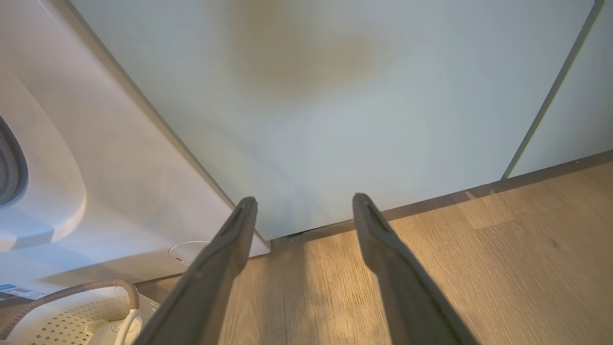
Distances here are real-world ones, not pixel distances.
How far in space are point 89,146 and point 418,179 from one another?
1.295ft

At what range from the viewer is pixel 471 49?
0.20 m

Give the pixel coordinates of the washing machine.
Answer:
(96,153)

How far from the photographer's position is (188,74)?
0.617 ft

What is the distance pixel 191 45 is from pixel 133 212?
24.0 centimetres

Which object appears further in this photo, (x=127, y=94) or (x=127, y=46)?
(x=127, y=94)

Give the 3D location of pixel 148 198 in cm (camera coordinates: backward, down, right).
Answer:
(-28.7, 3.3, -19.3)

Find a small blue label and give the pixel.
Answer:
(15, 291)

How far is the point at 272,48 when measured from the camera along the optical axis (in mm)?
183

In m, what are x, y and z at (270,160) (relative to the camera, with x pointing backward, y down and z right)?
(-0.271, -0.013, -0.040)

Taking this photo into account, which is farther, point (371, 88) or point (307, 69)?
point (371, 88)

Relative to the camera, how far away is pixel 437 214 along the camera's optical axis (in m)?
0.46

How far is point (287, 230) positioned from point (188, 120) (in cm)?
24.3

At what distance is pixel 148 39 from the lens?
165 mm

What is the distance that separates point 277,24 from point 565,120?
38.3 centimetres

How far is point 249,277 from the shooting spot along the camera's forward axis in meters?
0.46

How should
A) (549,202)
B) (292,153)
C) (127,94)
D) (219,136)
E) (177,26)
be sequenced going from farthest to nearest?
(549,202), (292,153), (219,136), (127,94), (177,26)

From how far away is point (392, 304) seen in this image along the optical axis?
2.80 inches

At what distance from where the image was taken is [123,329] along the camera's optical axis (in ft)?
0.96
